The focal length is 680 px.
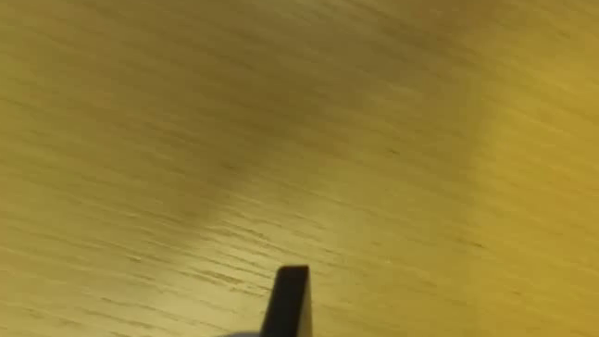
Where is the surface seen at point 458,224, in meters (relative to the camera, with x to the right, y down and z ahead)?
(0.065, 0.023, 0.272)

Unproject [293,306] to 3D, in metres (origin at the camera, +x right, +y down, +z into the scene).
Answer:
(-0.001, 0.028, 0.134)

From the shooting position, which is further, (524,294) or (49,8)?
(524,294)

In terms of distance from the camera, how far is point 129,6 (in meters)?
0.24

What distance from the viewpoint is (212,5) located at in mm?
248

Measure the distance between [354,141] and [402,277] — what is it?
59 mm

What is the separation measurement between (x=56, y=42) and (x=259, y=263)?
4.09 inches

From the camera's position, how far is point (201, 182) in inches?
10.04

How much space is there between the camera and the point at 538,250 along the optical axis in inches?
10.99

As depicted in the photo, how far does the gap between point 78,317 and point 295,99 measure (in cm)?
11.2

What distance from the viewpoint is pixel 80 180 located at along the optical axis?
249 mm

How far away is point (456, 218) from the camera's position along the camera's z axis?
27.2cm

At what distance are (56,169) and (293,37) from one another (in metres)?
0.10

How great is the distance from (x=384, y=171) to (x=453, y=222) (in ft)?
0.12

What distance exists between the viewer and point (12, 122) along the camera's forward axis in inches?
9.60

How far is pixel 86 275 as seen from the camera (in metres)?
0.25

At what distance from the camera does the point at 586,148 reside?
0.28 m

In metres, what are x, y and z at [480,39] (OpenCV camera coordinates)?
(0.071, -0.050, 0.263)

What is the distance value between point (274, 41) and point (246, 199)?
59mm

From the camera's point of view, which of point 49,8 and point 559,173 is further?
point 559,173
